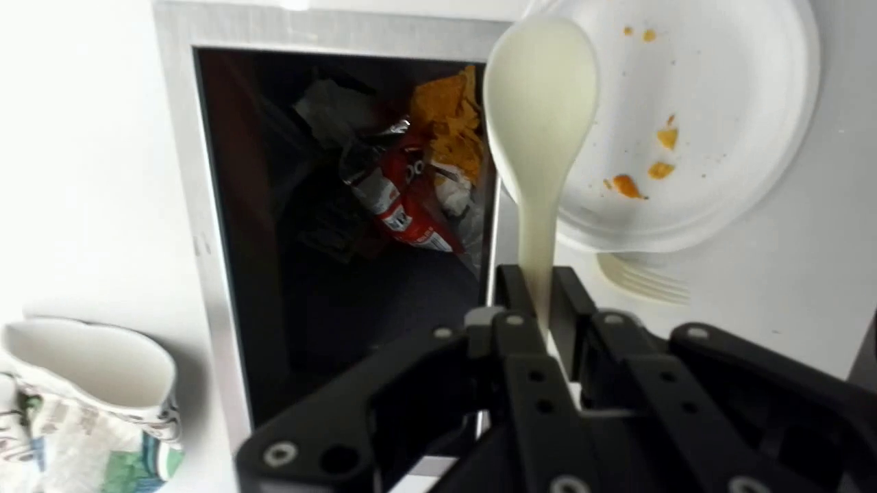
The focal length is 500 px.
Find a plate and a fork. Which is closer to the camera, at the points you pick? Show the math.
Plate: pixel (723, 72), depth ≈ 23.8 cm
Fork: pixel (638, 279), depth ≈ 28.3 cm
Compare the depths: 23.8 < 28.3
Answer: plate
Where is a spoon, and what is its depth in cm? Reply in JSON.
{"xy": [540, 74], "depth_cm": 16.5}
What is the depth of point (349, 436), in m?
0.088
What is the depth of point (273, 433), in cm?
8.8
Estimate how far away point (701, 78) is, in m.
0.239
